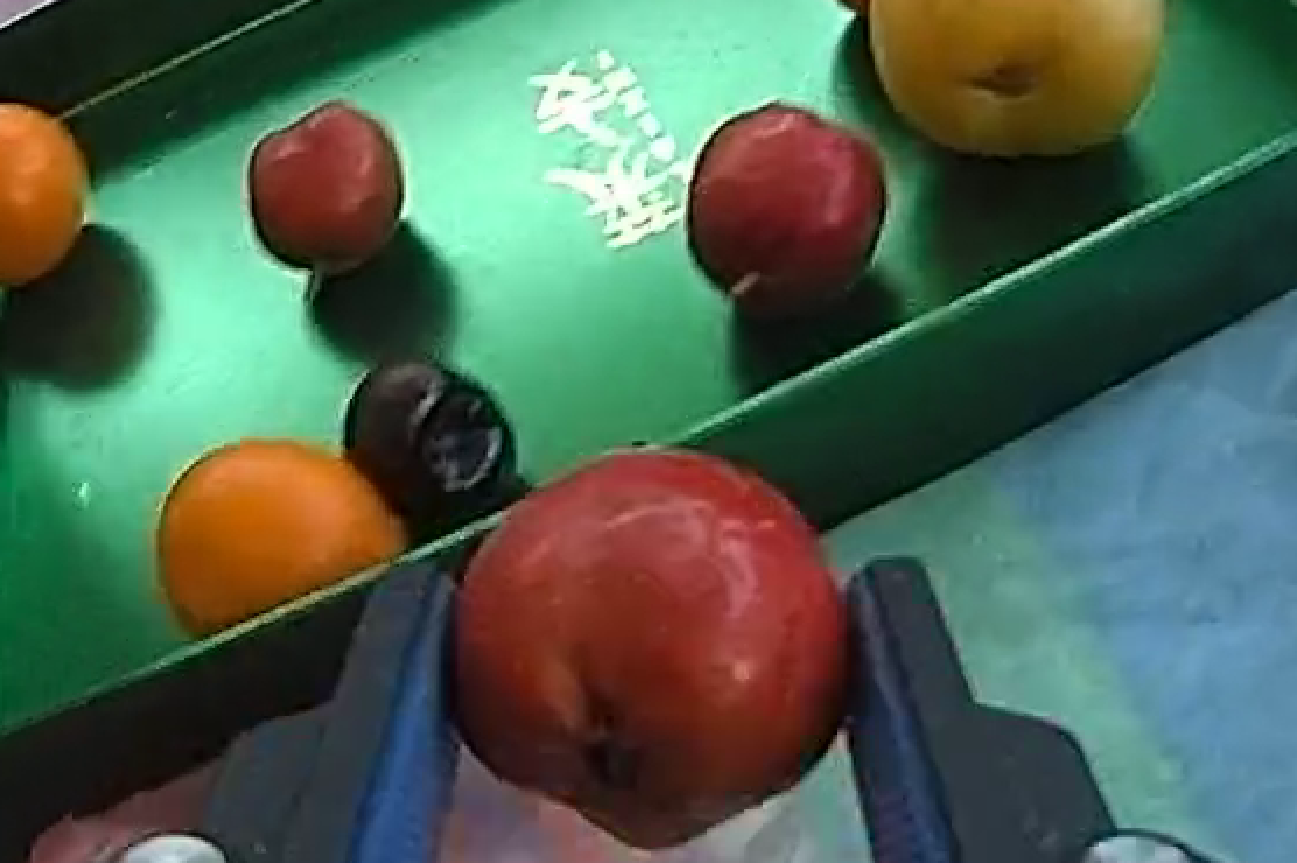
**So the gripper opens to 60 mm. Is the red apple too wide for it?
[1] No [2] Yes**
[1] No

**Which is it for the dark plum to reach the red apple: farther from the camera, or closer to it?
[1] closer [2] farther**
[1] closer

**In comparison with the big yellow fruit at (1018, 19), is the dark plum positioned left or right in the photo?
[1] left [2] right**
[1] left

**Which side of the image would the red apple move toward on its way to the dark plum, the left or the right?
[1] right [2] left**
[2] left

